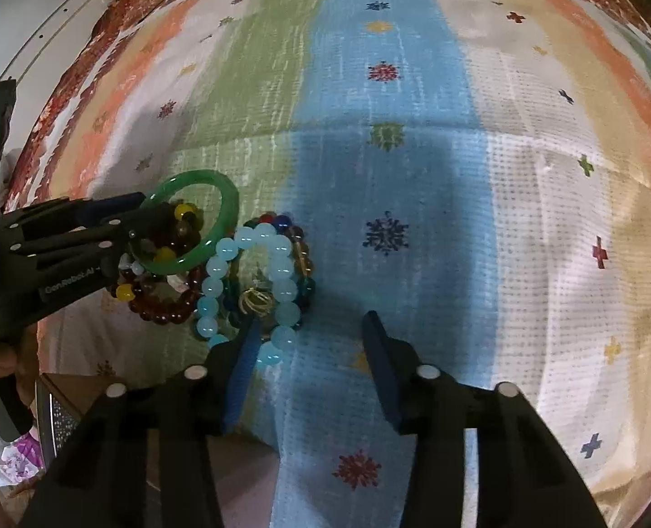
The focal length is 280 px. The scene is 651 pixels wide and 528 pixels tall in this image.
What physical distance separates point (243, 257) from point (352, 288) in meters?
0.062

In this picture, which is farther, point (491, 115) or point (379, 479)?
point (491, 115)

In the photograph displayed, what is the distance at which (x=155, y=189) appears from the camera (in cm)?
16.6

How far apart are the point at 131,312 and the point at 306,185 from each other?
0.488ft

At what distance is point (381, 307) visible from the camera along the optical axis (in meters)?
0.127

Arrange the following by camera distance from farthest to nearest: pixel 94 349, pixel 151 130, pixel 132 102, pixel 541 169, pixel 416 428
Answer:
pixel 132 102 → pixel 151 130 → pixel 94 349 → pixel 541 169 → pixel 416 428

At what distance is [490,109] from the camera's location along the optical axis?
0.433ft

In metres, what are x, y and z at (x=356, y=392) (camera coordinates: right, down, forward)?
(0.015, 0.060, 0.120)

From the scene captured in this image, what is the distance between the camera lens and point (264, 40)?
191mm

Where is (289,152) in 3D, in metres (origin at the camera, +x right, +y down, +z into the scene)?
(-0.021, -0.066, 0.155)

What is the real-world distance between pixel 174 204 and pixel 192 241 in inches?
1.49

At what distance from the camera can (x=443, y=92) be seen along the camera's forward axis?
141 mm

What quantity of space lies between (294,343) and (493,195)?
0.411 feet

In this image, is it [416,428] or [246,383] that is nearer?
[416,428]

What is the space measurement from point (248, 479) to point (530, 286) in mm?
160

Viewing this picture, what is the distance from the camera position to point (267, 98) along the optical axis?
0.556 feet

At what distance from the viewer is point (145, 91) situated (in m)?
0.217

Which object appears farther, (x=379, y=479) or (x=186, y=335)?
(x=186, y=335)

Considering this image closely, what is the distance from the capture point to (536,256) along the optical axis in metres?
0.113

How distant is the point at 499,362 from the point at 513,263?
4.9cm

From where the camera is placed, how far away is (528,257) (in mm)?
114

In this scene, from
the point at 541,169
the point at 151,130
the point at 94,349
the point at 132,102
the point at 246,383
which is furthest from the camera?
the point at 132,102

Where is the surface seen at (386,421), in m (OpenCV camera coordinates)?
(0.029, 0.073, 0.112)
